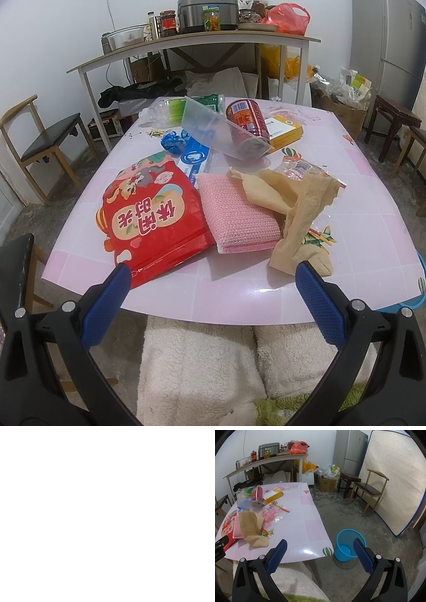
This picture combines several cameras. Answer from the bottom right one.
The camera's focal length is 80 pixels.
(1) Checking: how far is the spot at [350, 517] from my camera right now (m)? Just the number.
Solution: 1.091
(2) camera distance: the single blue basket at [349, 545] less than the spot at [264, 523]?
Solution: no
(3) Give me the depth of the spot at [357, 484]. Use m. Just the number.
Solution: 1.054
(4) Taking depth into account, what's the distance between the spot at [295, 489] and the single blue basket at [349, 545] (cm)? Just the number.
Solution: 66.5
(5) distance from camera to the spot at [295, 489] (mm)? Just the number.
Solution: 512
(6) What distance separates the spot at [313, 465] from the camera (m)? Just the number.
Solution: 1.604
